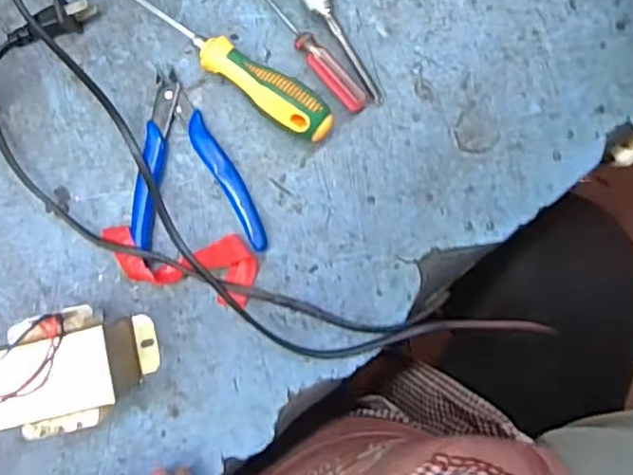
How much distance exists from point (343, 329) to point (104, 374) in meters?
0.136

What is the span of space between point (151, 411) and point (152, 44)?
0.731 ft

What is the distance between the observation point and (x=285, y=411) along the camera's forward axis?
37.8cm

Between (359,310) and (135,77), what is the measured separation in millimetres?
197

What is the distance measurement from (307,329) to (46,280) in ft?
0.527

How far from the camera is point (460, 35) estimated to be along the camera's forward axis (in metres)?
0.383

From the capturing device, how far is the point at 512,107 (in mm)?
384

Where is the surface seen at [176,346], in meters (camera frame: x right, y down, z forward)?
(-0.085, 0.063, 0.376)

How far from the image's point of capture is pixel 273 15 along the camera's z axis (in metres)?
0.374

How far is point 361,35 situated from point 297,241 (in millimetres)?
133

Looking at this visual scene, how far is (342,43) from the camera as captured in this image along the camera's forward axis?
37.3cm

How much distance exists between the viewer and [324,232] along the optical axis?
0.379 meters

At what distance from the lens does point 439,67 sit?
1.258 feet

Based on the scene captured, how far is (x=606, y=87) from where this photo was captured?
0.386 m

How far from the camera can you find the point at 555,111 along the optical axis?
1.263 ft

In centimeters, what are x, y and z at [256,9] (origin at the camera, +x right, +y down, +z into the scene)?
(-3.8, -14.4, 37.4)

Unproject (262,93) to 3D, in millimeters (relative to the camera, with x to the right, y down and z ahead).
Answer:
(-32, -84, 350)

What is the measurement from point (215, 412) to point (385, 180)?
0.554 feet
